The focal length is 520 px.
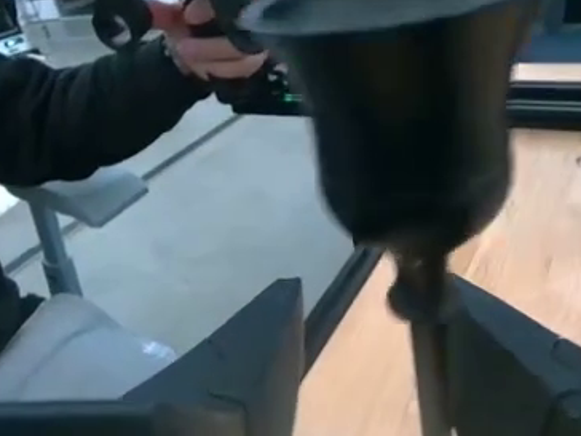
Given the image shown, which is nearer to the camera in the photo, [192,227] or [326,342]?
[326,342]

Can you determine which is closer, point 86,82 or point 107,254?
point 86,82

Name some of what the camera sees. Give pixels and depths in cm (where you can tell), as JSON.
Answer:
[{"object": "cup", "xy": [406, 91], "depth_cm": 5.6}, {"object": "thin stem", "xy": [420, 372]}]

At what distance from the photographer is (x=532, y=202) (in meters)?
0.364

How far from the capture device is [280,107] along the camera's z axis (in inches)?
23.59

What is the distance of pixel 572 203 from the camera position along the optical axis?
352mm

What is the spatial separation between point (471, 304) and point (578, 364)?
23 mm

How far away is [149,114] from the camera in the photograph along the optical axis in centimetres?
48.3

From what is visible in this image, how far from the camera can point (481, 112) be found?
0.059m

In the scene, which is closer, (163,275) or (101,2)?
(101,2)

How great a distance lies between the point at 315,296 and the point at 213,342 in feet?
0.873

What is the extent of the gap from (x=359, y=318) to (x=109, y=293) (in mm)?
1699

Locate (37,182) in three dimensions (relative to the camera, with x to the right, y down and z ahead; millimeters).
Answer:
(-266, -37, 559)

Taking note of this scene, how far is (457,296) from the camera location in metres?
0.090

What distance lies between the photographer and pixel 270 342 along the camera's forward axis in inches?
2.84

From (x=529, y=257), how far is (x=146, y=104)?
348 millimetres

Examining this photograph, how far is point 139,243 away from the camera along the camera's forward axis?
2.092 m

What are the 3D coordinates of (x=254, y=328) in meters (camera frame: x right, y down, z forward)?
(-0.005, 0.016, 0.077)
